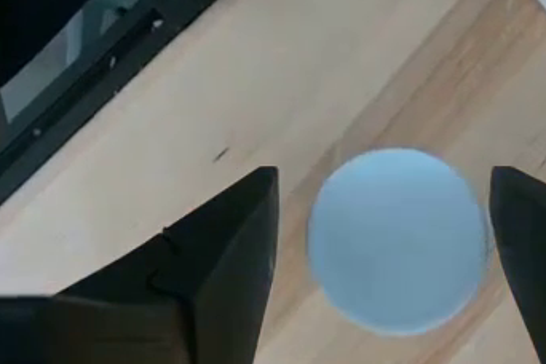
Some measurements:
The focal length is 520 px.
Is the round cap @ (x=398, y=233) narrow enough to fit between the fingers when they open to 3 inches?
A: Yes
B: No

A

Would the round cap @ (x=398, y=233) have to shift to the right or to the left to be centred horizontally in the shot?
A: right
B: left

B

